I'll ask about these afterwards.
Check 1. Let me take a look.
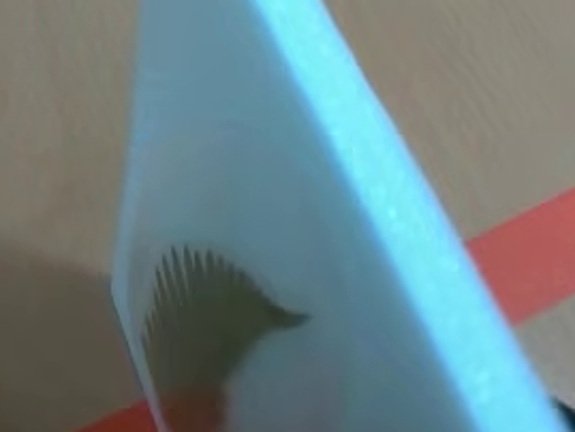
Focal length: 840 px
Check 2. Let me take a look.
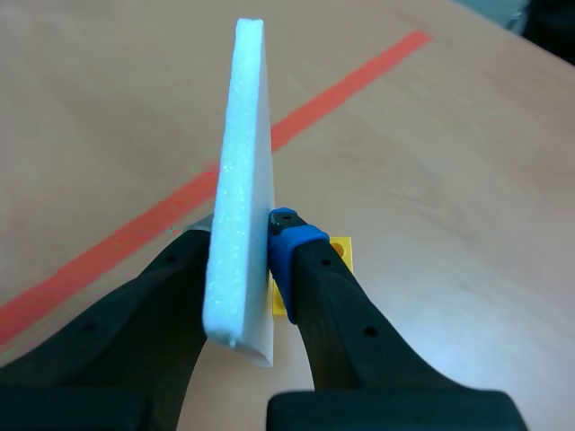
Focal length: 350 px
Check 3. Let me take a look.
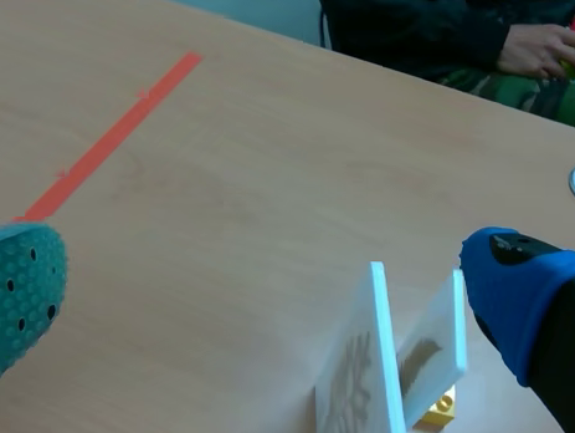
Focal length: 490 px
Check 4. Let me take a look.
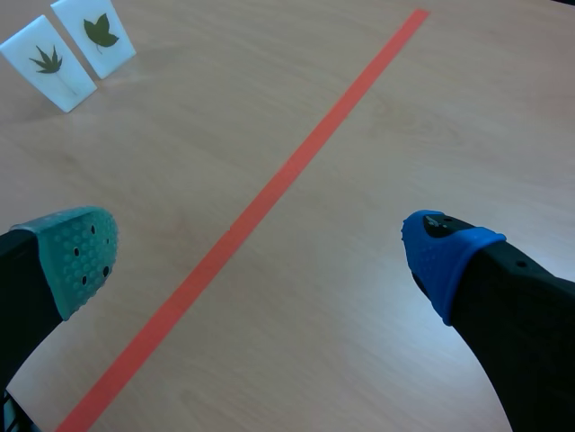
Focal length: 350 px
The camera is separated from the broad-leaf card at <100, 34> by 42 cm.
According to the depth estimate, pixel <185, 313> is 30 cm from the camera.
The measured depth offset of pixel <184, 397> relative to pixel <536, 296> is 20 cm.
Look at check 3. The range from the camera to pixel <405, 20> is 71 cm.
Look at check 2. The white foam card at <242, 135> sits 8 cm from the camera.
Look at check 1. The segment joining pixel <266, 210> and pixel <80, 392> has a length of 10 cm.
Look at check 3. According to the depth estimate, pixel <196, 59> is 57 cm from the camera.
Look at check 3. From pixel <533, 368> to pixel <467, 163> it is 43 cm.
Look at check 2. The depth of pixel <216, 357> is 20 cm.
